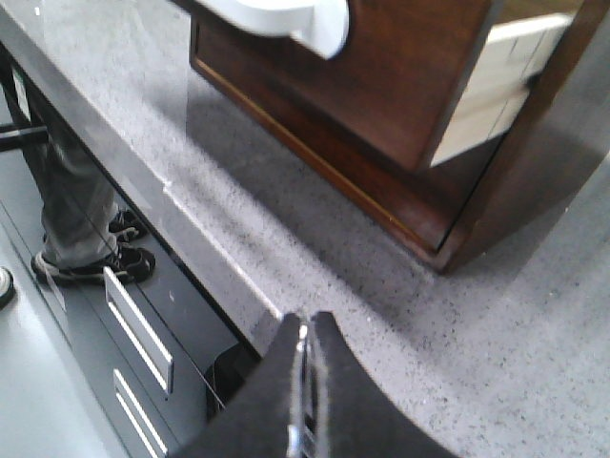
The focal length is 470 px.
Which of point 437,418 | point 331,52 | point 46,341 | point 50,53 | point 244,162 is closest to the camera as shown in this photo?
point 331,52

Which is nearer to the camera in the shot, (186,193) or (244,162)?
(186,193)

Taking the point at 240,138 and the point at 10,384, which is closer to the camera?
the point at 240,138

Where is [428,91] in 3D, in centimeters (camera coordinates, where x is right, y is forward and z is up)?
(5.0, 19.4, 5.3)

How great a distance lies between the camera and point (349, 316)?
0.932 feet

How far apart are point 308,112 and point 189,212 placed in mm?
124

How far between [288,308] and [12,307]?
1248 mm

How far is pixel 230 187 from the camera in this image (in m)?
0.354

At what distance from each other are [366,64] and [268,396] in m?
0.171

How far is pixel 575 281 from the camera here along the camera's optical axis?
1.174ft

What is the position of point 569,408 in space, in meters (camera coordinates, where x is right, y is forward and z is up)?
(0.149, 0.268, -0.108)

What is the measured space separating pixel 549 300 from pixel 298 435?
12.53 inches

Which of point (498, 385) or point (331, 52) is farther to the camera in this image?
point (498, 385)

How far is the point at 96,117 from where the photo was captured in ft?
1.324

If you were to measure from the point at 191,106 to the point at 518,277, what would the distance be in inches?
12.27

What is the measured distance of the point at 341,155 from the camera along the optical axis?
358 mm

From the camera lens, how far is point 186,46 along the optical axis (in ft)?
1.704

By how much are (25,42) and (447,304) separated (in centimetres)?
47.7

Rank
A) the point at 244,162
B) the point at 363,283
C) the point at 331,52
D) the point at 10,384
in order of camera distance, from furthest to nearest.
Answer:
the point at 10,384
the point at 244,162
the point at 363,283
the point at 331,52

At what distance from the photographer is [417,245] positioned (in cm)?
33.0

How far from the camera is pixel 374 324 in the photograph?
11.14 inches

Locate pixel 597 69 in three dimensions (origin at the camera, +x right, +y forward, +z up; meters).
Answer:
(0.156, 0.255, 0.081)

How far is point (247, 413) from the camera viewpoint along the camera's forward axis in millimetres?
72
